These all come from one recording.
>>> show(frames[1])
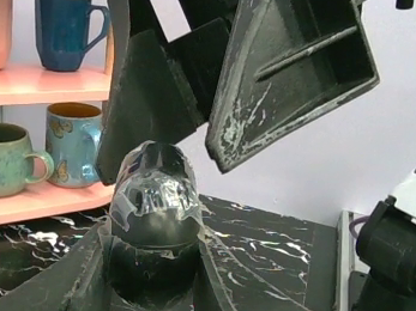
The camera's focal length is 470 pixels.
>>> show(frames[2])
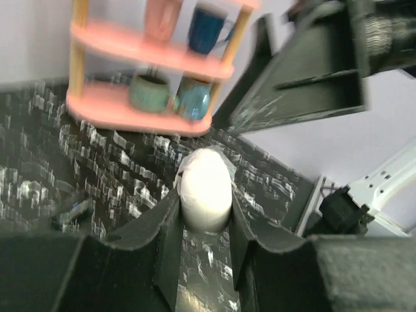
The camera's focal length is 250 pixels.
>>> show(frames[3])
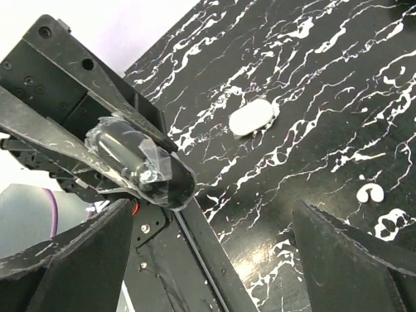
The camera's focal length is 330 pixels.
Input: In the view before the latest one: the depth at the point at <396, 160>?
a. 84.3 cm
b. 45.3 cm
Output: b.
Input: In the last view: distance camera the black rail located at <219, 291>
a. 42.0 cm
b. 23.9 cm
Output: a.
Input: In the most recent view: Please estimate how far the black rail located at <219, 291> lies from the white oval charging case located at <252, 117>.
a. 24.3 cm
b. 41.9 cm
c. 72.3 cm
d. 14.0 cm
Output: a.
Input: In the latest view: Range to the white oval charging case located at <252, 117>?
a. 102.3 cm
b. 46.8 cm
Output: b.
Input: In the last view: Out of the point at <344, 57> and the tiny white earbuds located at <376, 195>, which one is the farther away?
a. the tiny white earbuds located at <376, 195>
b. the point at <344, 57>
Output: b.
